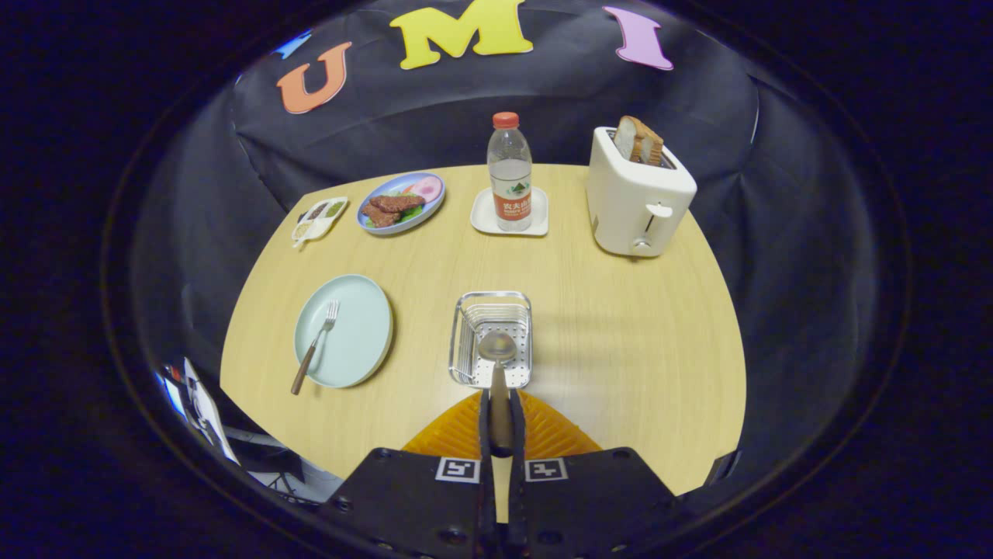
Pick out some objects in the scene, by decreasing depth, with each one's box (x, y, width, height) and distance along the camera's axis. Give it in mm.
1. brown meat: [369, 196, 56, 17]; 455 mm
2. white square plate: [470, 187, 78, 49]; 443 mm
3. brown meat: [362, 203, 38, 24]; 442 mm
4. light blue plate: [294, 274, 99, 113]; 328 mm
5. metal wire basket: [448, 291, 84, 97]; 284 mm
6. plastic water bottle: [487, 112, 44, 119]; 276 mm
7. white toaster: [586, 127, 111, 130]; 268 mm
8. bread slice: [614, 116, 49, 49]; 254 mm

